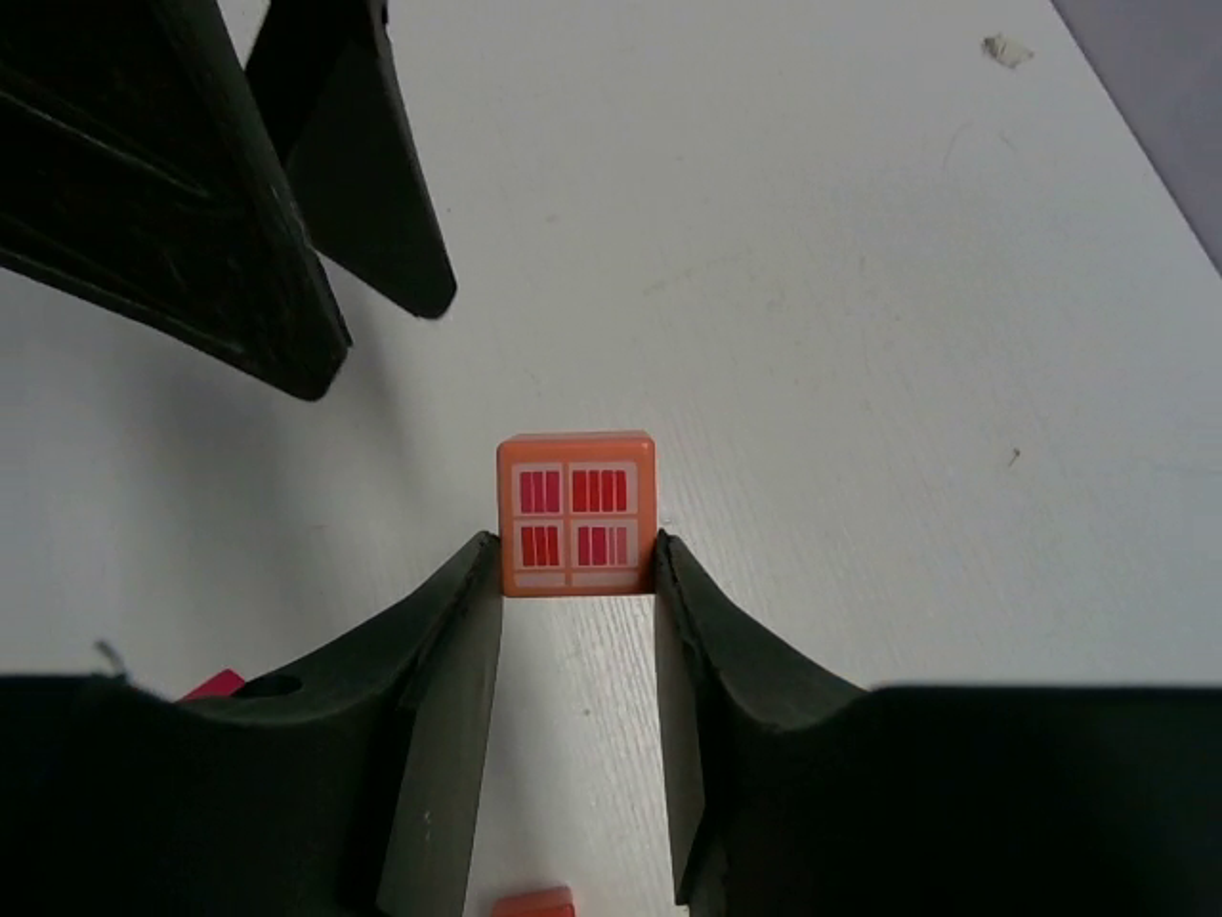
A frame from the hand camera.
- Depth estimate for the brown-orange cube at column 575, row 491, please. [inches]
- About 6 in.
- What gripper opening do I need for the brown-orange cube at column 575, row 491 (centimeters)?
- About 3 cm.
